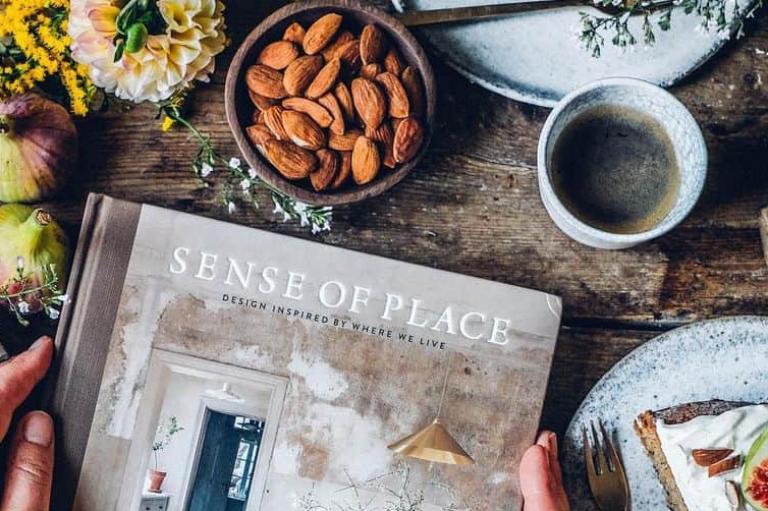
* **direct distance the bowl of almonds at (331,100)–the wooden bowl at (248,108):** 44 mm
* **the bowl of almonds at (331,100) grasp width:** 102 mm
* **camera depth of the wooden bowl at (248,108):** 659 mm
